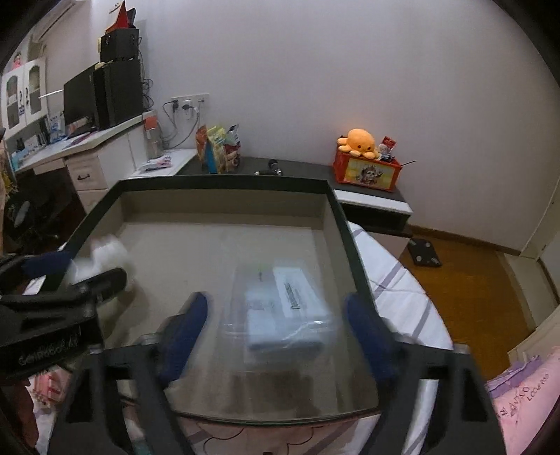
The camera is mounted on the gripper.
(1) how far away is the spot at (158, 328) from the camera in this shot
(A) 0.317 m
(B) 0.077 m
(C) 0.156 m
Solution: C
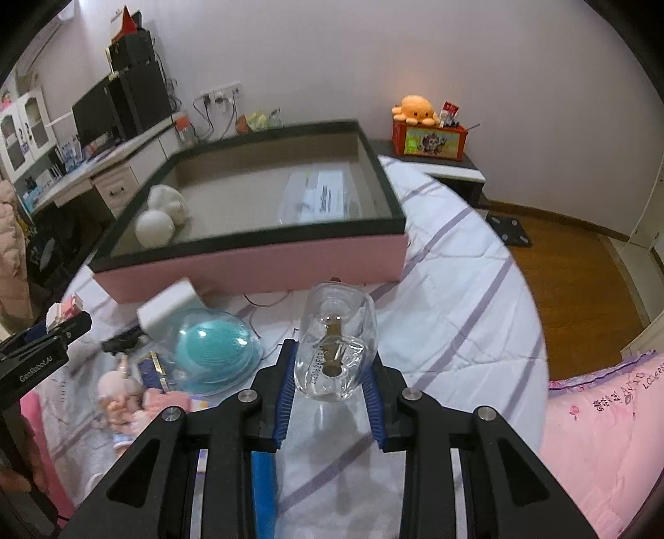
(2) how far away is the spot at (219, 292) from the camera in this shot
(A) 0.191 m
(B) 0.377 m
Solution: A
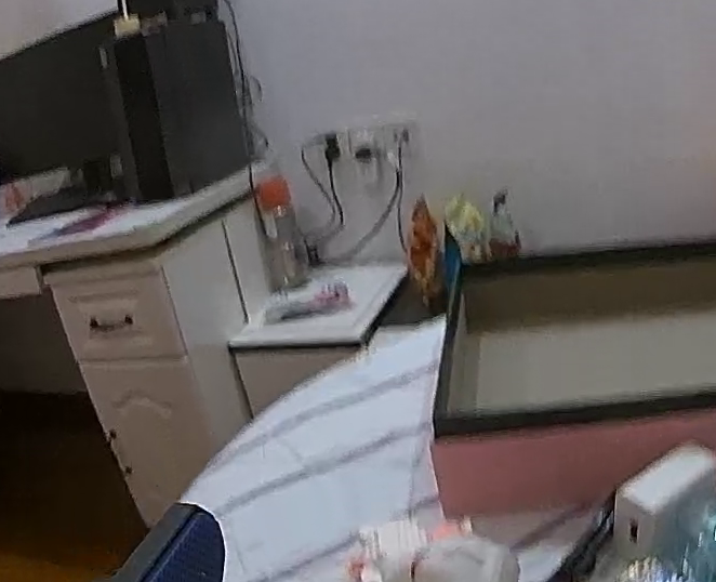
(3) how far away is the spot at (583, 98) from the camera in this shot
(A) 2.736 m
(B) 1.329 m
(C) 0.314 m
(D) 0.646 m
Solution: B
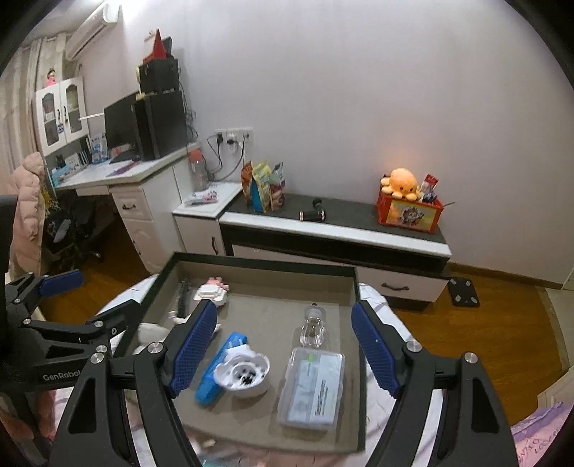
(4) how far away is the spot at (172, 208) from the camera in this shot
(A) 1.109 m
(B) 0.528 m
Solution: A
